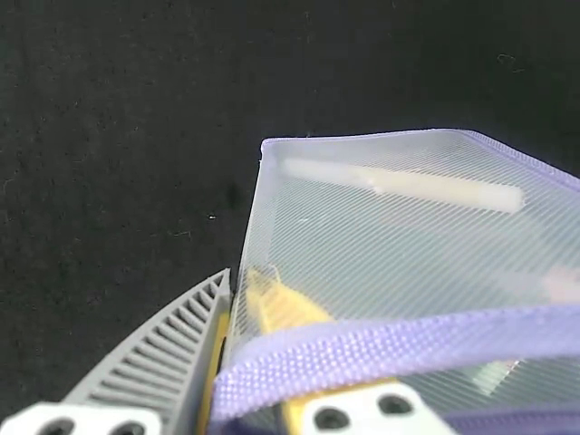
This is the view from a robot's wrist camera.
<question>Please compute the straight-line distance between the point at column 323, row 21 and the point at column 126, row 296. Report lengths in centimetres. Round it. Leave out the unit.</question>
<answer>25</answer>
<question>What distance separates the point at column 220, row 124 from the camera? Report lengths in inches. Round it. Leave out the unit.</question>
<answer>12</answer>
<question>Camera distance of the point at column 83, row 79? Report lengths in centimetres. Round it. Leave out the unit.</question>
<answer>32</answer>
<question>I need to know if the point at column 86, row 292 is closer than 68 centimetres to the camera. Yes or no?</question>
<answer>yes</answer>
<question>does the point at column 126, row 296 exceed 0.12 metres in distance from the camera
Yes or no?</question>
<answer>yes</answer>
